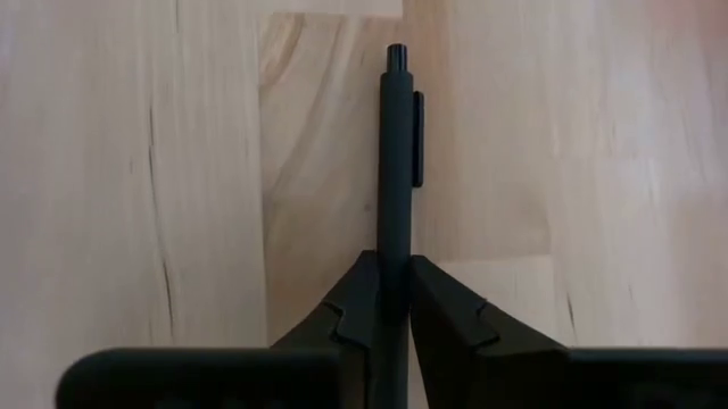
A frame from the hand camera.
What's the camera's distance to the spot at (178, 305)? 8.1 centimeters.
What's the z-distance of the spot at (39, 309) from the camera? 7.8 centimeters.
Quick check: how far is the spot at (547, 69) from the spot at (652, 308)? 7.7 centimeters.
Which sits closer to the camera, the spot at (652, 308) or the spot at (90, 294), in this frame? The spot at (90, 294).
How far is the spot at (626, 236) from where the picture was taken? 10.8 centimeters.
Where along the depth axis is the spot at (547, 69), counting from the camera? 10.4 centimeters.
